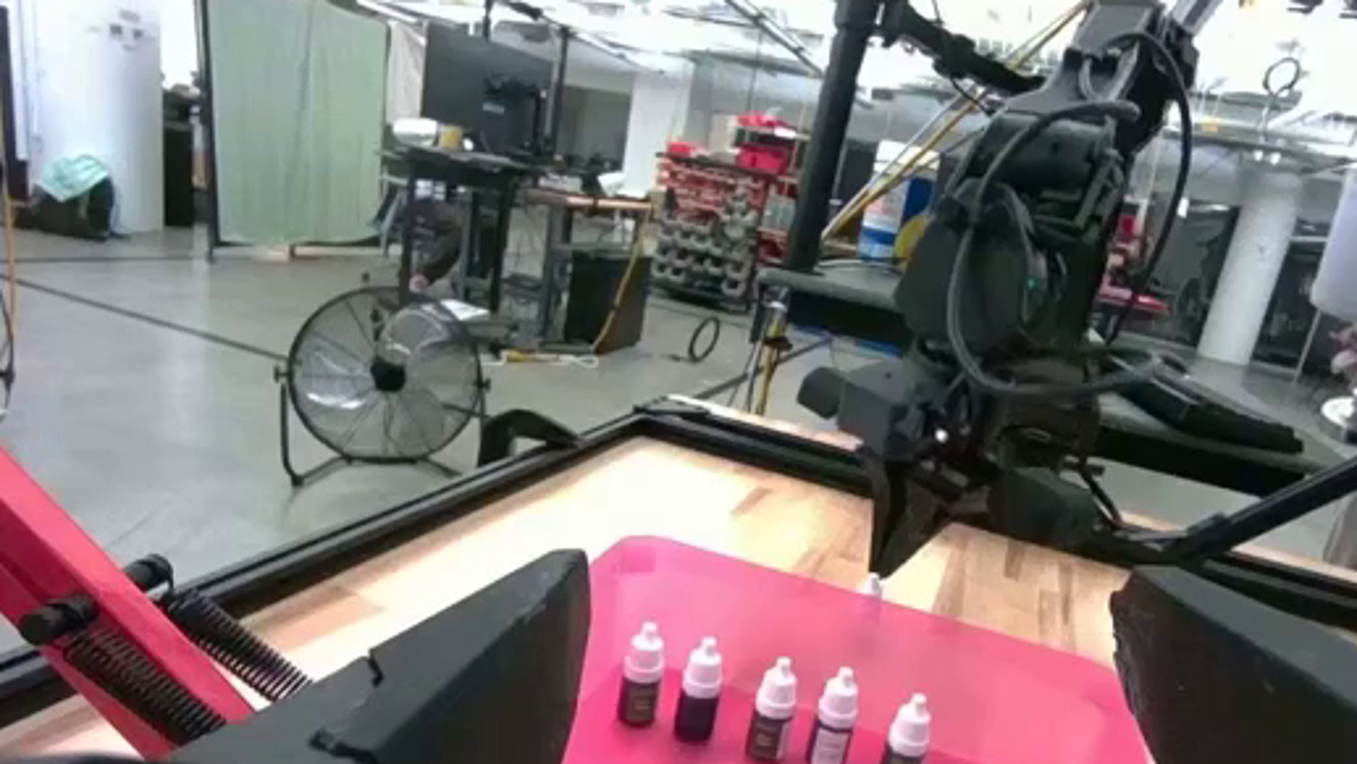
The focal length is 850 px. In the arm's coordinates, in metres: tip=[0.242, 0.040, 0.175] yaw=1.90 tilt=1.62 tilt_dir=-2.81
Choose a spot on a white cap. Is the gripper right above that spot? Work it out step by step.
White cap: pixel (704, 673)
Going straight down, the gripper lands: below the picture
Error right in the picture ≈ -0.017 m
Error up in the picture ≈ 0.271 m
Picture right, in the arm's axes = (cos(yaw), sin(yaw)) = (cos(1.90), sin(1.90)) = (-0.323, 0.946)
Picture up, in the arm's axes = (-sin(yaw), cos(yaw)) = (-0.946, -0.323)
Move = error right × picture right + error up × picture up = -0.017 × (-0.323, 0.946) + 0.271 × (-0.946, -0.323) = (-0.251, -0.104) m
Goal = tip + move = (0.242, 0.040) + (-0.251, -0.104) = (-0.009, -0.064) m
Length of the move = √((-0.251)² + (-0.104)²) = 0.272 m
Lined up (within 0.02 m)? 0.272 ≥ 0.02, so no
